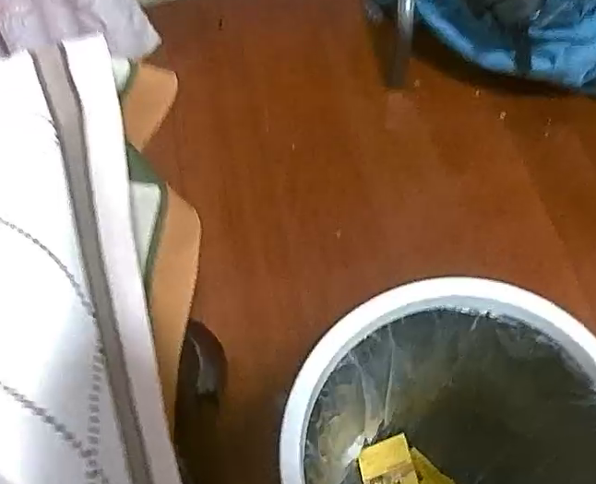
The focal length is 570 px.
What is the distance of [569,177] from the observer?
2.527ft

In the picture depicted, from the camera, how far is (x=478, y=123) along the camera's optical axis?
2.710 feet

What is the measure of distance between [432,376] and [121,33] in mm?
766

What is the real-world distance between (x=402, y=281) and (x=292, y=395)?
37.3 centimetres

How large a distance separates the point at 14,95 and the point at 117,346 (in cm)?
15.1

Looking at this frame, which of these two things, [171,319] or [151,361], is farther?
[171,319]

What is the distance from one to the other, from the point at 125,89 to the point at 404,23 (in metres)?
0.53

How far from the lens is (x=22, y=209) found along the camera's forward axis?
0.766ft

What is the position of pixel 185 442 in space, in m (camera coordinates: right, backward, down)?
(-0.130, -0.601, 0.222)

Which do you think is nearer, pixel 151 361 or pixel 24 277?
pixel 24 277

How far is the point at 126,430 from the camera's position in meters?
0.23

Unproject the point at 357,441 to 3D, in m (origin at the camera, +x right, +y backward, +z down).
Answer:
(0.058, -0.538, 0.198)

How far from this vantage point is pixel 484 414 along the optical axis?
482 millimetres

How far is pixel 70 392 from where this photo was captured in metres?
0.20

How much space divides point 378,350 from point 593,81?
26.13 inches

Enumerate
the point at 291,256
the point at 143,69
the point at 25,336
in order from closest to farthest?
1. the point at 25,336
2. the point at 143,69
3. the point at 291,256

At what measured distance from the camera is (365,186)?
0.77 metres

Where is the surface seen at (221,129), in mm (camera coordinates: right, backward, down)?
(-115, -838, -171)

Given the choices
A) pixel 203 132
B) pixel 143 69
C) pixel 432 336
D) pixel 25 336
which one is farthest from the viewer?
pixel 203 132

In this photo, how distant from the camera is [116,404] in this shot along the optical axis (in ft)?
0.74

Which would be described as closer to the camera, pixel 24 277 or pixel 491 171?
pixel 24 277

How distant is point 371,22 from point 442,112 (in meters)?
0.25

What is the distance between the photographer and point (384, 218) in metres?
0.74
